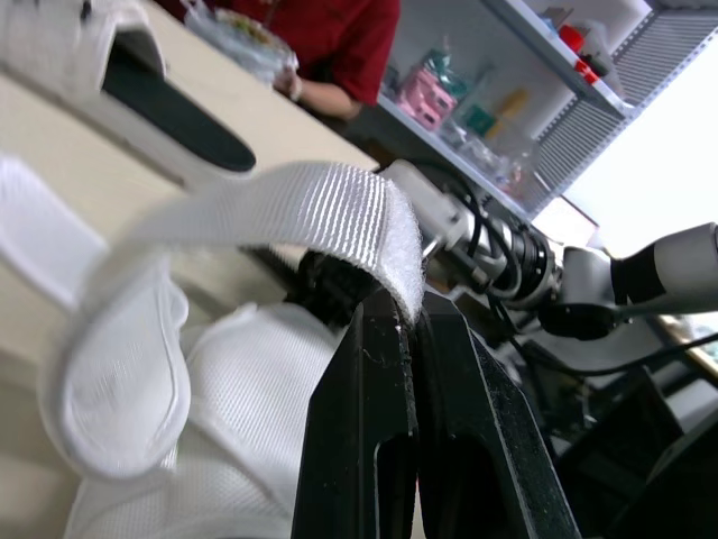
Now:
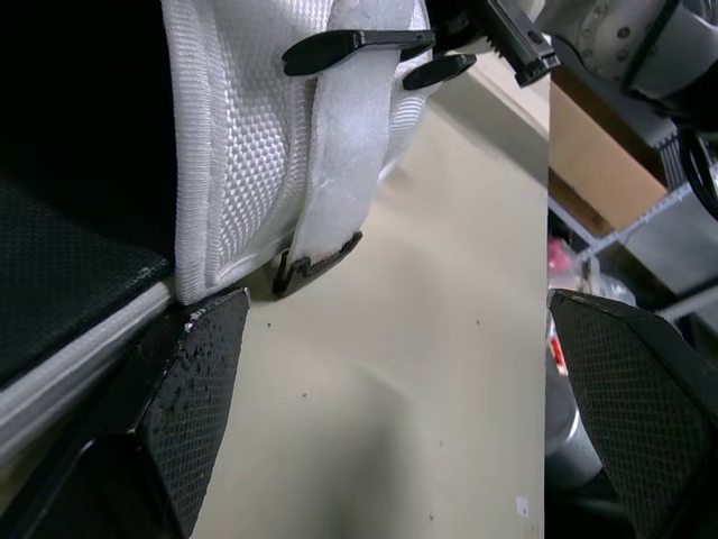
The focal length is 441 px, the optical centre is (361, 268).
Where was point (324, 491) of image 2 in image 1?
out of view
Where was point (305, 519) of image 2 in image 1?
out of view
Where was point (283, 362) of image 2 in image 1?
out of view
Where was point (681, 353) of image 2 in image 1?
on the gripper
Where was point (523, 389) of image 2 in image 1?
out of view
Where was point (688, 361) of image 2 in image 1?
on the gripper
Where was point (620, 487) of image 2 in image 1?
on the gripper
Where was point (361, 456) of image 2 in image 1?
out of view
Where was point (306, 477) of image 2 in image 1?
out of view
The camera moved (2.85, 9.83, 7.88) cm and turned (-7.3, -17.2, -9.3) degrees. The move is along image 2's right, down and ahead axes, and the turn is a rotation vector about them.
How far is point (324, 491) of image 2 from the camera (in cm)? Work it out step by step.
Same point in image 1: out of view, so can't triangulate
Estimated depth ≈ 8.8 cm
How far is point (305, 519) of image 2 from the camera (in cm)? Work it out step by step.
Same point in image 1: out of view, so can't triangulate
Estimated depth ≈ 8.2 cm
